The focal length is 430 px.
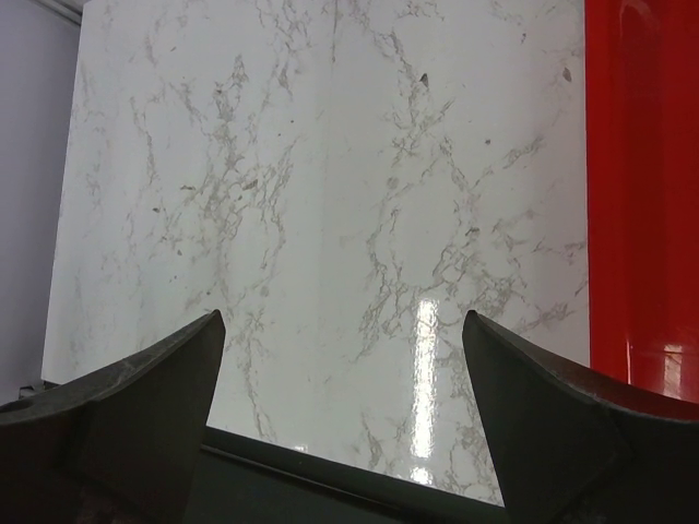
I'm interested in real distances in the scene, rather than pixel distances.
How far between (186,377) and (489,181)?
0.330m

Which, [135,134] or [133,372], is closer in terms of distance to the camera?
[133,372]

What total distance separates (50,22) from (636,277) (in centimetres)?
103.4

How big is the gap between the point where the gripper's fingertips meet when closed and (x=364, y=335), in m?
0.282

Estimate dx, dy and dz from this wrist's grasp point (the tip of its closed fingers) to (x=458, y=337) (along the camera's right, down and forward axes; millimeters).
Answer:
(100, 46, 229)

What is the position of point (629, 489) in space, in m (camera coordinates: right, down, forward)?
(0.042, 0.034, 0.063)

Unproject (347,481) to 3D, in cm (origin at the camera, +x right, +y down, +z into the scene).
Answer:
(0.0, 21.7, 42.1)

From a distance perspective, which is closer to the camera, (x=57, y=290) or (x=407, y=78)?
(x=407, y=78)

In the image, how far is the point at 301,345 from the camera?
0.464 m

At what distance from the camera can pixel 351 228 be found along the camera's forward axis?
44.7 cm

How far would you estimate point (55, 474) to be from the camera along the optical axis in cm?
6.4

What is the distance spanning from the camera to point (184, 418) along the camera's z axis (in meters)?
0.113

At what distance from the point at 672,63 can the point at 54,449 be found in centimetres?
41.6

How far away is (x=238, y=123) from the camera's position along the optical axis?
1.811 feet

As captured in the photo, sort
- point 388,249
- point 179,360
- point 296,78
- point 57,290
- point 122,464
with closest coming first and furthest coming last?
point 122,464
point 179,360
point 388,249
point 296,78
point 57,290

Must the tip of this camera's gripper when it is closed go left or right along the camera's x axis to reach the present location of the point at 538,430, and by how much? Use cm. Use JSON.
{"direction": "right", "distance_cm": 4.3}

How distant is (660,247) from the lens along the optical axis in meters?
0.306

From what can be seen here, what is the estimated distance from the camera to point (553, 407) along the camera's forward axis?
8.5cm

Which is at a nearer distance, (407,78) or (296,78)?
(407,78)

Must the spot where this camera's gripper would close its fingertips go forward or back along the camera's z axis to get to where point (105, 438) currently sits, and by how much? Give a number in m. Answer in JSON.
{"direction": "back", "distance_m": 0.072}

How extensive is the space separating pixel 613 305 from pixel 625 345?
0.096 feet

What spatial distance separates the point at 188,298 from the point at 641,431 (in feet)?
1.857

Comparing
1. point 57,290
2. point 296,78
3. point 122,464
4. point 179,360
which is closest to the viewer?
point 122,464

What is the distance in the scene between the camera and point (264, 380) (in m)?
0.485

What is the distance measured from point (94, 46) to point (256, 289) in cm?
61.2

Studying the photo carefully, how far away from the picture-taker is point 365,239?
43.6 cm

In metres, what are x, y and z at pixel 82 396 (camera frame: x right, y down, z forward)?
(-0.050, 0.025, 0.079)
